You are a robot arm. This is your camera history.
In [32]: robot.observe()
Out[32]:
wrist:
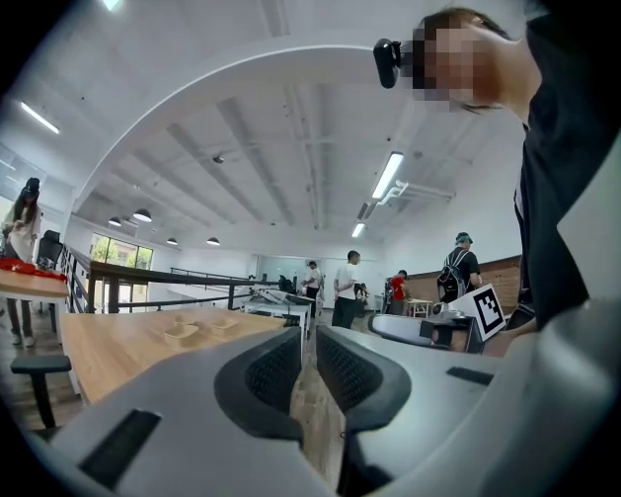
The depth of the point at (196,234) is 6.20 m.
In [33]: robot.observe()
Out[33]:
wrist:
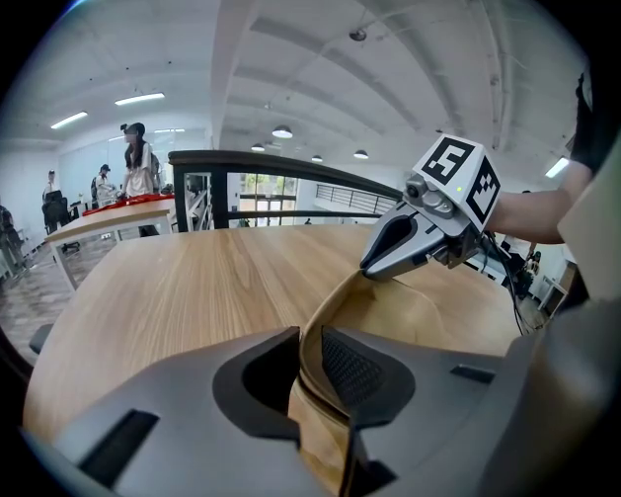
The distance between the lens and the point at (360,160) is 5.74 m.
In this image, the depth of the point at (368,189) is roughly 0.91 m.
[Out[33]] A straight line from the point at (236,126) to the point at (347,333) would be 6.75 m long.
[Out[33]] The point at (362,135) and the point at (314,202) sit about 3.72 m from each other.
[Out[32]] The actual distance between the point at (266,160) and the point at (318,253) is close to 3.98 m.
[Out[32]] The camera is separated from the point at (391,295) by 3.20 m.
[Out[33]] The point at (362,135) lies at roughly 4.91 m from the camera.
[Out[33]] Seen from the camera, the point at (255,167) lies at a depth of 0.52 m.
